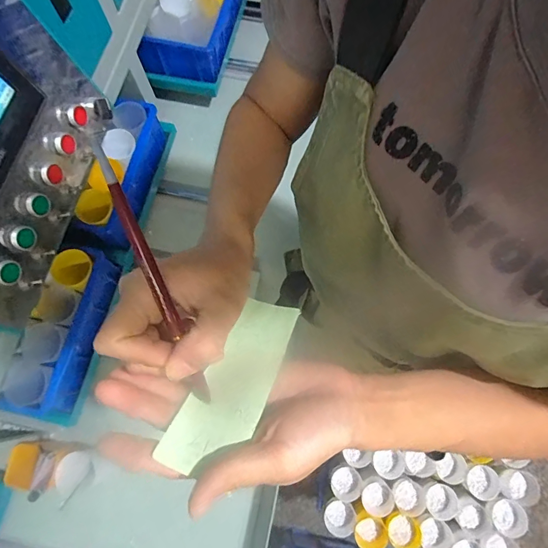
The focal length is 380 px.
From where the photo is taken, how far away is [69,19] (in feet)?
1.795

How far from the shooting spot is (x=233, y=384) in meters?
0.252

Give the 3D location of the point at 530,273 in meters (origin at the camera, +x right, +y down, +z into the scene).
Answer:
(0.135, 0.000, 0.198)

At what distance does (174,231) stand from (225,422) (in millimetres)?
644

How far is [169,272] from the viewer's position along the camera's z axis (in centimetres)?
22.3

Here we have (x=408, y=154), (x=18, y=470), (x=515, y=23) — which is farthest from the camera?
(x=18, y=470)

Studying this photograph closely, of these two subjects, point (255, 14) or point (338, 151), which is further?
point (255, 14)

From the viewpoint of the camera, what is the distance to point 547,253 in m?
0.190

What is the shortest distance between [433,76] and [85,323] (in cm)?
62.0

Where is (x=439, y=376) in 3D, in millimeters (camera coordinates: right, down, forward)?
(125, 77, 285)

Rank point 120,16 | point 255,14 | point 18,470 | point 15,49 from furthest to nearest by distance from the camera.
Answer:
1. point 255,14
2. point 120,16
3. point 18,470
4. point 15,49

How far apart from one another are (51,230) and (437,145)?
48.1 cm

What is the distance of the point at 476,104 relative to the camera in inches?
7.40

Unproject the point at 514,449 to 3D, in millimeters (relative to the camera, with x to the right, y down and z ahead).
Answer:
(177, 129, 276)

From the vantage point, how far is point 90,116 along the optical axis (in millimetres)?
518

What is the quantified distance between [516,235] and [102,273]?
61.9cm

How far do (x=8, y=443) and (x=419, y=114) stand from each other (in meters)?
0.721

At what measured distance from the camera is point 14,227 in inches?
17.54

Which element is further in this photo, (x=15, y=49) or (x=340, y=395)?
(x=15, y=49)

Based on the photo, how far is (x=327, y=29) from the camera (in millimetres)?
239

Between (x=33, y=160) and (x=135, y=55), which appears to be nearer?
(x=33, y=160)

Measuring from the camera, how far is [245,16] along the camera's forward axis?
91.6 cm

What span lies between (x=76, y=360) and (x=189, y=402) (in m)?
0.470
